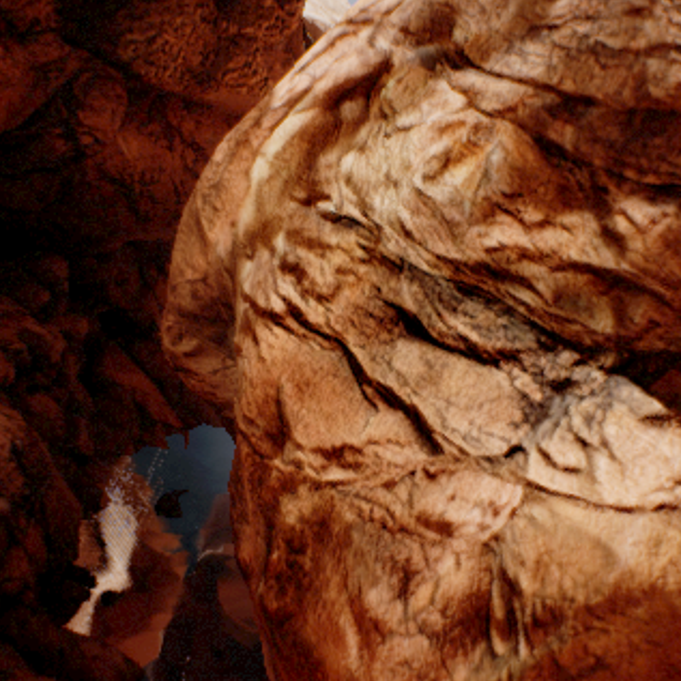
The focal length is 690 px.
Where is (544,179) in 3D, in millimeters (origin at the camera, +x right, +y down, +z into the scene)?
(3795, -2958, 12904)

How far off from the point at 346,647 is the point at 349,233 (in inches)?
307

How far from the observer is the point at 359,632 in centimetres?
1065

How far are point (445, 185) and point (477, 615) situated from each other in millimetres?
7959

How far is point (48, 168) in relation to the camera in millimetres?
33574

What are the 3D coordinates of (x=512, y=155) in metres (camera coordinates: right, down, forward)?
(3.27, -3.47, 13.23)

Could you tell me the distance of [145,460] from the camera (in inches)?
1551

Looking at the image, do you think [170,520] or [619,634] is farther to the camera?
[170,520]

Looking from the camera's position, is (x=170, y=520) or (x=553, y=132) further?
(x=170, y=520)

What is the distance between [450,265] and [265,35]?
831 inches

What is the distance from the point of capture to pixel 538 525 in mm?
9560

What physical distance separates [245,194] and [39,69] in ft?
67.8

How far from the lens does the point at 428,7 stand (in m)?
15.7

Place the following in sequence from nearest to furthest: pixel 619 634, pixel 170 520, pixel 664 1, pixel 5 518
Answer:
pixel 619 634 < pixel 664 1 < pixel 5 518 < pixel 170 520

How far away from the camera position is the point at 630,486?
9.53 meters

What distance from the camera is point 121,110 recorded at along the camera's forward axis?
33.2 m

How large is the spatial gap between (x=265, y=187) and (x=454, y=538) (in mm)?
9574

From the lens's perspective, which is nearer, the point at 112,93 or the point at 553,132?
the point at 553,132

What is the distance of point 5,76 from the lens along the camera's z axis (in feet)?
98.3

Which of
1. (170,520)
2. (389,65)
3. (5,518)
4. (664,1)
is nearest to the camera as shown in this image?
(664,1)

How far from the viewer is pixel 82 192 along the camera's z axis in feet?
113

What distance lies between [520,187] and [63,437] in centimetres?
2695

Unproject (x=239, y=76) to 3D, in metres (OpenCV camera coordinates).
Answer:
(-4.37, -11.40, 30.59)
